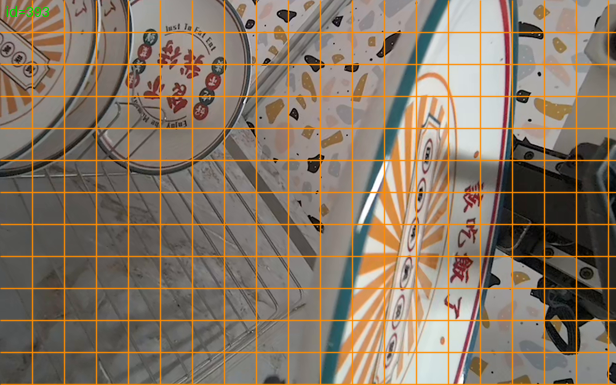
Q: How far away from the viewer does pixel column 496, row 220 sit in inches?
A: 8.5 inches.
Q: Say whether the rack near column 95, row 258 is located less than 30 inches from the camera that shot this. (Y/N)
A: Y.
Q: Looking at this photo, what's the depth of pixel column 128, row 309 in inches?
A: 13.8 inches.
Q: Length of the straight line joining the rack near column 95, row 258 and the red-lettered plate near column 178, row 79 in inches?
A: 7.2 inches.
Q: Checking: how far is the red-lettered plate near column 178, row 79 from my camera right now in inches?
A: 16.6 inches.
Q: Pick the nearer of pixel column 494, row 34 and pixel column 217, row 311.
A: Pixel column 494, row 34.
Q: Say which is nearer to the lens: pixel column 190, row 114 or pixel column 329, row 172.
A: Pixel column 190, row 114.
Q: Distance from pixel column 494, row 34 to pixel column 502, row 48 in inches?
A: 0.5 inches.
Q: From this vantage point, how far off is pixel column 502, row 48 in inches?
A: 6.4 inches.
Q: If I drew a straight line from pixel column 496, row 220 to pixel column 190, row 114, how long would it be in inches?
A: 12.1 inches.
